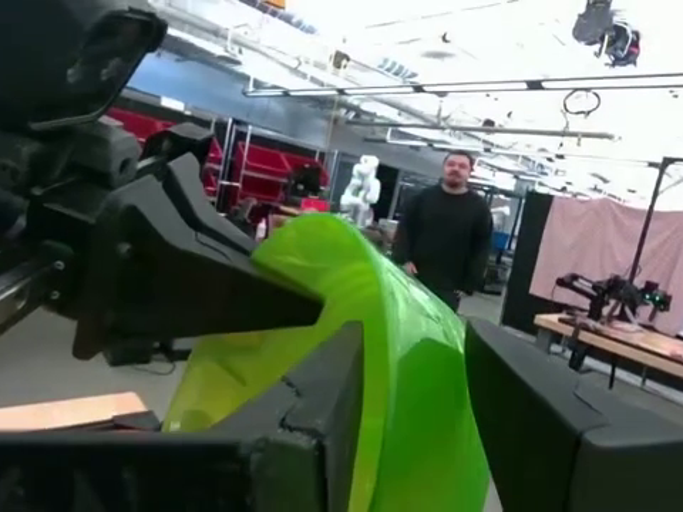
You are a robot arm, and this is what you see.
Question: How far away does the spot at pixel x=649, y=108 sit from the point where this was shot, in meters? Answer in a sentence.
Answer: The estimated depth of the spot at pixel x=649, y=108 from the camera is 4.003 meters.

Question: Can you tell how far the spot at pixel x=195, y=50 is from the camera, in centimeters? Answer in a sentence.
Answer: The spot at pixel x=195, y=50 has a depth from the camera of 473.4 centimeters.

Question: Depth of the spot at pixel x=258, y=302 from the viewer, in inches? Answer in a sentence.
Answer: The spot at pixel x=258, y=302 sits 5.9 inches from the camera.

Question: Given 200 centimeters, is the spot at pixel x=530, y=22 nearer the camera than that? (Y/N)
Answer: N.

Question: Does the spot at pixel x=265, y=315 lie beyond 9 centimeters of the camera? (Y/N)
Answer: Y.

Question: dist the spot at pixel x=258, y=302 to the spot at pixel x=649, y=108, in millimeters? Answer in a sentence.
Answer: The straight-line distance between the spot at pixel x=258, y=302 and the spot at pixel x=649, y=108 is 4964 millimeters.

